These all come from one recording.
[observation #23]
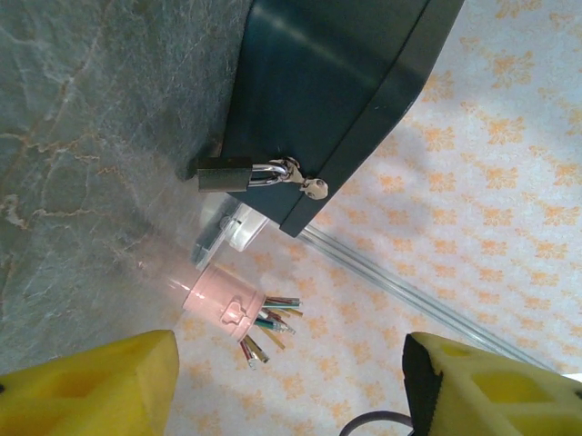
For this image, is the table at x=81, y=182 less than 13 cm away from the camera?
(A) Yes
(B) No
A
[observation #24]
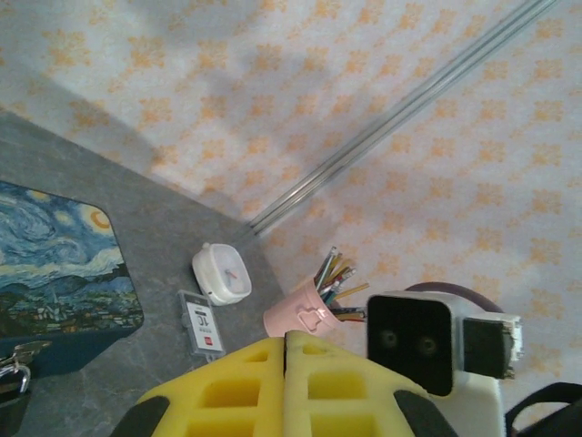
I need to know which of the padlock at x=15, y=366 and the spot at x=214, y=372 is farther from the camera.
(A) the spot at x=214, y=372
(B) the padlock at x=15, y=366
B
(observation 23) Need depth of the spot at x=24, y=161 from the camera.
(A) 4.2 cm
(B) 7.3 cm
B
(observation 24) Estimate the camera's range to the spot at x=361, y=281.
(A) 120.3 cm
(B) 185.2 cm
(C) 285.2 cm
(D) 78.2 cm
D
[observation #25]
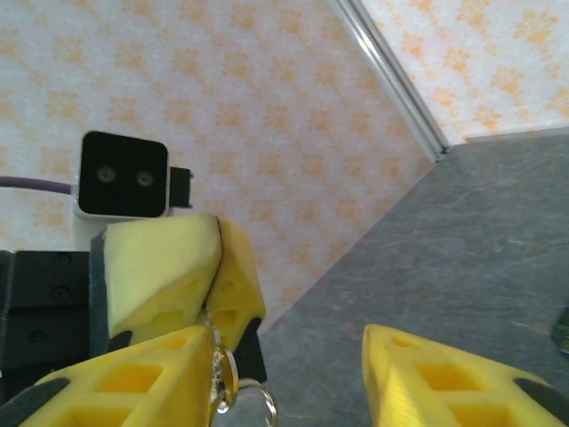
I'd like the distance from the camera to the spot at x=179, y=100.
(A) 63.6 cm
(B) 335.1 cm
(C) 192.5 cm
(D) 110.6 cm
A
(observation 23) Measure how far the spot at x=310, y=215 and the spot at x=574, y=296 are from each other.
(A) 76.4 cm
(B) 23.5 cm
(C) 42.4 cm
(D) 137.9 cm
A
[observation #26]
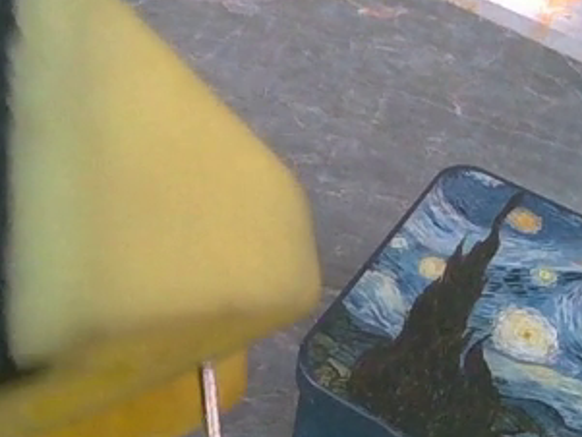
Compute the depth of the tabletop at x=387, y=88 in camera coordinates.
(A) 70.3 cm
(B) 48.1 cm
B
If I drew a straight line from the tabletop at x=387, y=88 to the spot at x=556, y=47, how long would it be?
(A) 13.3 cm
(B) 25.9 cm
A
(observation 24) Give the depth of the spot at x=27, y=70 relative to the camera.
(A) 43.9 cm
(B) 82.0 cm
A
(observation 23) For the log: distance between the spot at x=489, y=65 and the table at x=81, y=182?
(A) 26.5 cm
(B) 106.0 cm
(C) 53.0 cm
C
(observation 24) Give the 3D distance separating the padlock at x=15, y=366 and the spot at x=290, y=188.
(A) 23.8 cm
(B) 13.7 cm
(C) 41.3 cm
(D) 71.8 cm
D
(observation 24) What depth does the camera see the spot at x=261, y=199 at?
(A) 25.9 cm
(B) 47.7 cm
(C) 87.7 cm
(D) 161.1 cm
C
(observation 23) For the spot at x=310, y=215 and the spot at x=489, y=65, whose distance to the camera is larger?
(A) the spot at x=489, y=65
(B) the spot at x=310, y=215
A
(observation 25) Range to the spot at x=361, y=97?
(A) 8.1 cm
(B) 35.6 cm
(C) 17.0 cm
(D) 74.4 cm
D
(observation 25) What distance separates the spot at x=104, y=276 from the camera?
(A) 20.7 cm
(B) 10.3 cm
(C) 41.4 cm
B
